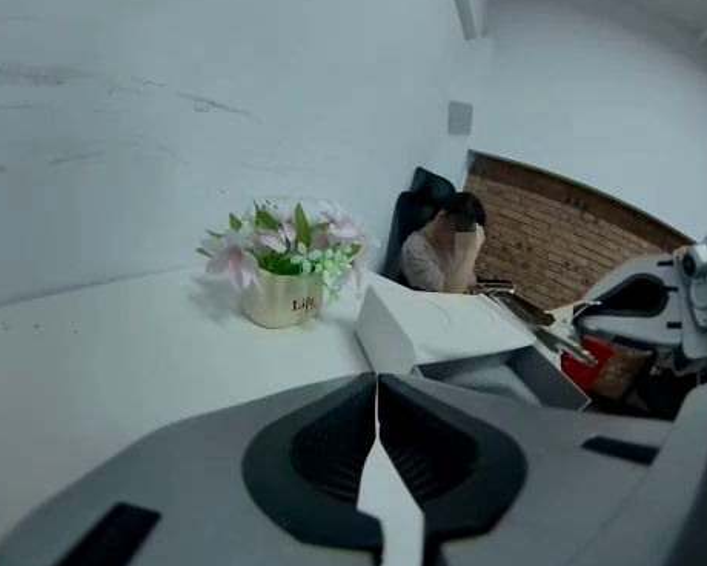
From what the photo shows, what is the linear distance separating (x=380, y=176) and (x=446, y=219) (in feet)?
1.15

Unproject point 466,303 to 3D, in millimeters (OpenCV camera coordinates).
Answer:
(196, 39, 376)

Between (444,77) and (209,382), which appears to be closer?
(209,382)

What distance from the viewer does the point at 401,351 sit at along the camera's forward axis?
0.24 metres

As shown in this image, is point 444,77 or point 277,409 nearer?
point 277,409

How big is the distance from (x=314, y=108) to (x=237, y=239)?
0.42 metres

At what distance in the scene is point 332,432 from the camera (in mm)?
74

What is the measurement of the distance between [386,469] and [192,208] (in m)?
0.46

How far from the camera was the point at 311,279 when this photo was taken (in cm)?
31.9

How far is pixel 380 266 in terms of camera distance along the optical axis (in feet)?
3.98

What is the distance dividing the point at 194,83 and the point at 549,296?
201.6 cm

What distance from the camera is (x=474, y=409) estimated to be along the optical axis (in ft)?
0.21

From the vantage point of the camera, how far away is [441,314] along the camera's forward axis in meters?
0.32

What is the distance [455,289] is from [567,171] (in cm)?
116.0

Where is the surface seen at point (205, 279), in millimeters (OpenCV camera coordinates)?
(-259, -3, 375)

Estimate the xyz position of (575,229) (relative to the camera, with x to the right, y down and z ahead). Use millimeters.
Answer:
(1502, -329, 1142)

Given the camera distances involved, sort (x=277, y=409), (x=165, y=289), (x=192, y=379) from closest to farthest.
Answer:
1. (x=277, y=409)
2. (x=192, y=379)
3. (x=165, y=289)

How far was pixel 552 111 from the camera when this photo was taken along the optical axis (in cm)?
91.4

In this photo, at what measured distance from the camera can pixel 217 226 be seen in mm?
407

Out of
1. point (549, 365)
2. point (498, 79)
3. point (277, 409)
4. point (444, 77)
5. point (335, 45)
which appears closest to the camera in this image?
point (277, 409)

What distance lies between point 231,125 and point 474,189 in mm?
1638

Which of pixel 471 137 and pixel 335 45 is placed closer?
pixel 335 45

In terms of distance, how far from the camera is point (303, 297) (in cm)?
32.5
